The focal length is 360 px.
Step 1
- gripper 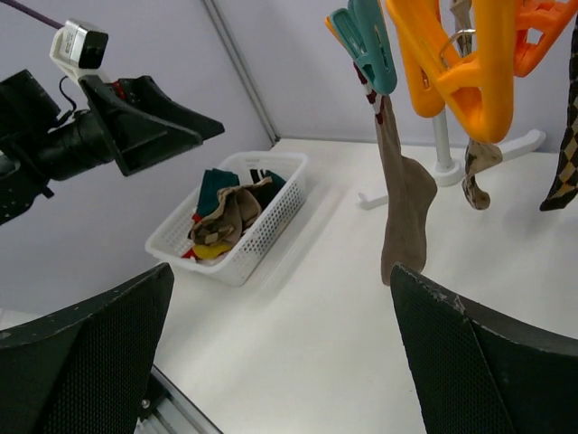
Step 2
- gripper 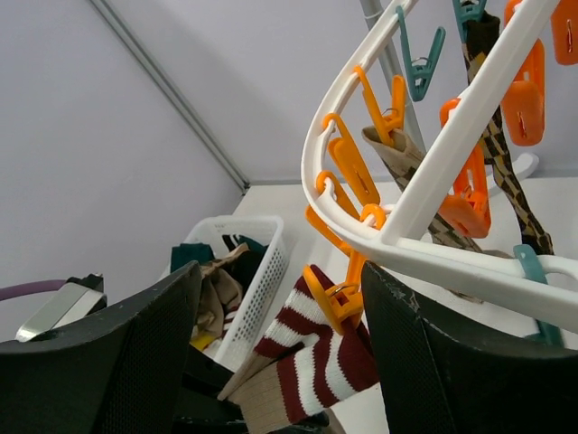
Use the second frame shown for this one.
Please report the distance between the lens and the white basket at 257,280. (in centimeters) approximately 61.8 cm
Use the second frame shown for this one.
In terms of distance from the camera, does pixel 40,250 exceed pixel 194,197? no
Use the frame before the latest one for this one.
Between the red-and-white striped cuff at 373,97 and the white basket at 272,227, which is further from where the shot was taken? the white basket
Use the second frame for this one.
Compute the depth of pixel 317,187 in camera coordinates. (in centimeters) approximately 19.5 cm
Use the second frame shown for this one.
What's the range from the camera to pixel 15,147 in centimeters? approximately 66.5 cm
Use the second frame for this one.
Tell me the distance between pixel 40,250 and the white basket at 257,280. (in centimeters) approximately 45.5 cm
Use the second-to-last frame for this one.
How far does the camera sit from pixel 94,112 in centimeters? approximately 33.4 cm
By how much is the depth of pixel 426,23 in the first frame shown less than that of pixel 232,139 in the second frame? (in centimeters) 63.6 cm
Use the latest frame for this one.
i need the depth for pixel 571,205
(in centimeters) approximately 53.8 cm
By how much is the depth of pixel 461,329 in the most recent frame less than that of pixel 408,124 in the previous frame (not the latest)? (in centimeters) 75.7 cm
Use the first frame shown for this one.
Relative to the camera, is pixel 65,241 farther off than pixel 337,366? yes
